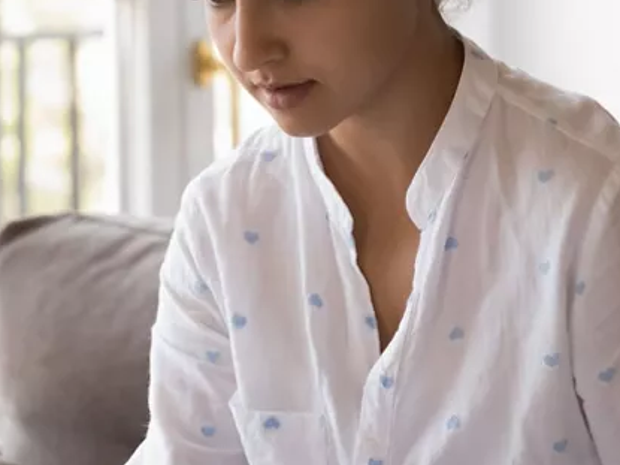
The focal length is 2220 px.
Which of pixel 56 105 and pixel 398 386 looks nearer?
pixel 398 386

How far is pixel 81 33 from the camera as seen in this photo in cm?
301

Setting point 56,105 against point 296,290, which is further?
point 56,105

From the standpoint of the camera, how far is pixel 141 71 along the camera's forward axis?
304 centimetres

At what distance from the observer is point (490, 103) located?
1.54m

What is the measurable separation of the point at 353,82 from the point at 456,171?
106 mm

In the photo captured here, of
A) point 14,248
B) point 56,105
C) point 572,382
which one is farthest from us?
point 56,105

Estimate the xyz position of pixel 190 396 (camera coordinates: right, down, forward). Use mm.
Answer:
(-88, 121, 1627)

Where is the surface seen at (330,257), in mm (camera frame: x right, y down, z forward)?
(15, 18, 1577)

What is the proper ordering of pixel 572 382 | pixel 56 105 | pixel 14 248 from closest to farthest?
1. pixel 572 382
2. pixel 14 248
3. pixel 56 105

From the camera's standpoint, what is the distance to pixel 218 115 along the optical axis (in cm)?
313

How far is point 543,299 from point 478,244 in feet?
0.23

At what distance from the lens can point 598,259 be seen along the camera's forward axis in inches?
56.5

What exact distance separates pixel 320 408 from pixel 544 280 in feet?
0.63

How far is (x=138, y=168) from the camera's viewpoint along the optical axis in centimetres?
305

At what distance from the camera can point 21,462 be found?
7.44 ft

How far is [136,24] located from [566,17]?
1.92 feet

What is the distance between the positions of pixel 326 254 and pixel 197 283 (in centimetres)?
12

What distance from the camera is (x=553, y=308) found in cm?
145

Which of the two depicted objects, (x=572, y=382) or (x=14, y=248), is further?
(x=14, y=248)

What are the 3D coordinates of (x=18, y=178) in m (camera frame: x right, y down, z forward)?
(-0.39, -0.07, 2.95)

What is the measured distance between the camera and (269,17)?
4.76 feet

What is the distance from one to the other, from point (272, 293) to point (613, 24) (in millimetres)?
1449
